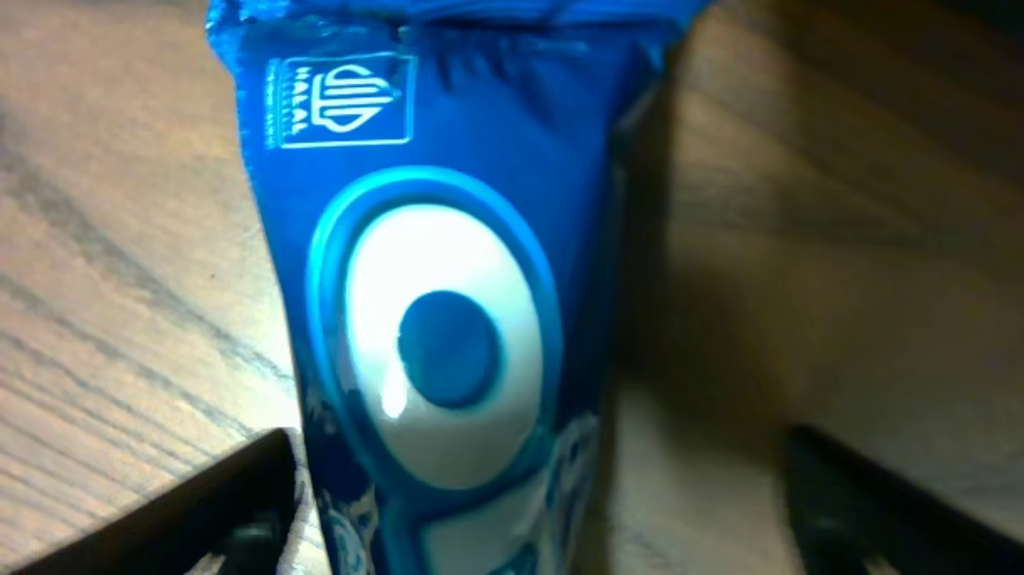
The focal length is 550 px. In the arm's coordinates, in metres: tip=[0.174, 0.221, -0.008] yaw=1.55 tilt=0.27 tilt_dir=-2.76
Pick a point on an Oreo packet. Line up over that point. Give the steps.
Oreo packet: at (443, 84)
Where the gripper would land: (536, 451)
Offset right in the image ≈ -0.005 m
Offset up in the image ≈ 0.059 m
Image right, in the arm's axes = (cos(yaw), sin(yaw)) = (cos(1.55), sin(1.55)) = (0.021, 1.000)
Image up, in the arm's axes = (-sin(yaw), cos(yaw)) = (-1.000, 0.021)
Move = offset right · image right + offset up · image up = -0.005 · (0.021, 1.000) + 0.059 · (-1.000, 0.021) = (-0.059, -0.004) m
Target = tip + move = (0.174, 0.221) + (-0.059, -0.004) = (0.115, 0.217) m
Length of the move = √((-0.059)² + (-0.004)²) = 0.059 m
Already lined up (within 0.02 m)? 0.059 ≥ 0.02, so no
